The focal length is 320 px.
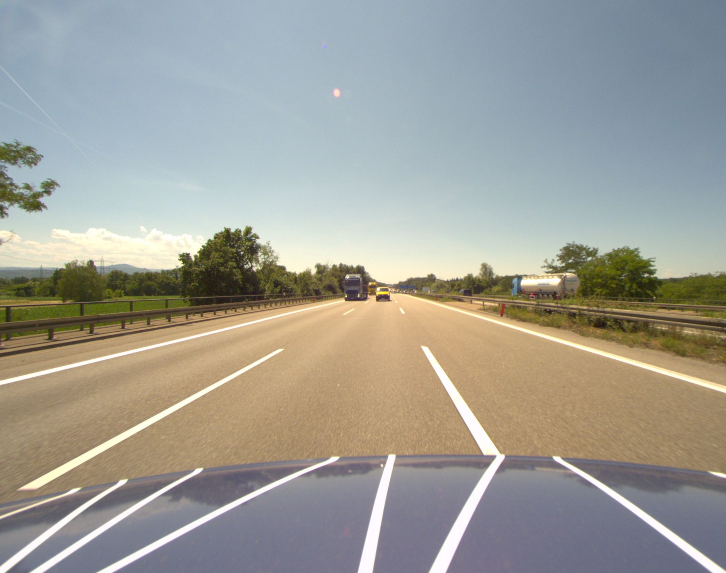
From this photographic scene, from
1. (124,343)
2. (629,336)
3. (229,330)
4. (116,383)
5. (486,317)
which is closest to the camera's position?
(116,383)

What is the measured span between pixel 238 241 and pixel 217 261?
8578 millimetres

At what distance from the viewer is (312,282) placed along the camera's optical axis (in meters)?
66.4

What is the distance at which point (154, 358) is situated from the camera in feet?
28.8

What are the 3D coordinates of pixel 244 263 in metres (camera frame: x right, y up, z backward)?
(-14.65, 2.85, -42.21)

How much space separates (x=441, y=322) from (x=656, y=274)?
4692 centimetres

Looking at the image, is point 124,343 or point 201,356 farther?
point 124,343

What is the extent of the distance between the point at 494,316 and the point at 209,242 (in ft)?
110

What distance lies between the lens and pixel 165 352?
9686mm

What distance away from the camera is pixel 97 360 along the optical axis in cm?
877

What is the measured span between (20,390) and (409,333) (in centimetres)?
937

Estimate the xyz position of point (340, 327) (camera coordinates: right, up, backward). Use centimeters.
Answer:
(-93, -185, -1462)

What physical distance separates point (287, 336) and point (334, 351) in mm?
3780

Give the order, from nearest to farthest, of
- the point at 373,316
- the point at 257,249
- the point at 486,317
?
the point at 486,317, the point at 373,316, the point at 257,249

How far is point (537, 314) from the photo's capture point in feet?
50.9

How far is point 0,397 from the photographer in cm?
585

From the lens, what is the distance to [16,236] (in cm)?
1684

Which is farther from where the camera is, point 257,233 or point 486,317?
point 257,233

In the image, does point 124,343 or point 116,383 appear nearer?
point 116,383

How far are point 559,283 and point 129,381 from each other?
3923 centimetres

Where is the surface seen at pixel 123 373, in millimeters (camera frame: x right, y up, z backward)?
(-5011, -1847, -7268)

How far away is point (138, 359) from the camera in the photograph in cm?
870

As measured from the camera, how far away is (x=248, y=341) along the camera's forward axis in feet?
36.6
